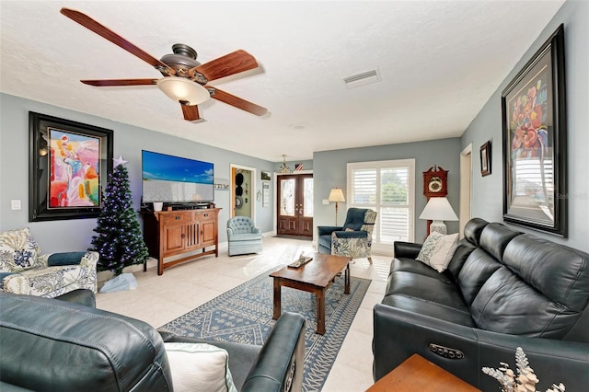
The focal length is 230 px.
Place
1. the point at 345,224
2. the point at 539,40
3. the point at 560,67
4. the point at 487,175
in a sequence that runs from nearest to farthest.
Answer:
the point at 560,67, the point at 539,40, the point at 487,175, the point at 345,224

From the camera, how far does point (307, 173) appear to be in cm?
706

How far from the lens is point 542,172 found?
5.07ft

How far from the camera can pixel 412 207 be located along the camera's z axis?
4.78 metres

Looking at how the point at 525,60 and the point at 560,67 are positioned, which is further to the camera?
the point at 525,60

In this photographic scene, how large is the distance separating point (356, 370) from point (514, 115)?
2.43 metres

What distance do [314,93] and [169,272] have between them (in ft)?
11.6

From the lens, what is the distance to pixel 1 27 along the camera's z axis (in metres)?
1.60

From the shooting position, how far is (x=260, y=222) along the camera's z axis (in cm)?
705

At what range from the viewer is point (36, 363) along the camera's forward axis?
1.54 feet

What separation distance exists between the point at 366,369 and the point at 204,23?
268 cm

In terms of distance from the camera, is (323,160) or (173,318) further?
(323,160)

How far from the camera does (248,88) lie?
2.42m

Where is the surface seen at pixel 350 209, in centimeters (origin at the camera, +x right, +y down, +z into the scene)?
(115, 27, 471)

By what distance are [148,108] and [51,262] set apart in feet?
6.86

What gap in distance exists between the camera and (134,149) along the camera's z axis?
3.83 meters

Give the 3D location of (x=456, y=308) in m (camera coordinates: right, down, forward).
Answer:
(1.14, 0.80, 1.62)

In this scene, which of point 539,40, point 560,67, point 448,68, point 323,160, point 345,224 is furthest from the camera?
point 323,160

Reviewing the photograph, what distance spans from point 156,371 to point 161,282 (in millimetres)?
3388

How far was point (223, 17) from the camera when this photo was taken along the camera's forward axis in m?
1.48

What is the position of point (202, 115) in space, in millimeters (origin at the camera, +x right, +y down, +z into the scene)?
(-1302, -1145, 3252)

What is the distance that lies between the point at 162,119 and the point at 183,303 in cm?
262

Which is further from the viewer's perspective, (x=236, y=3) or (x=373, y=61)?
(x=373, y=61)
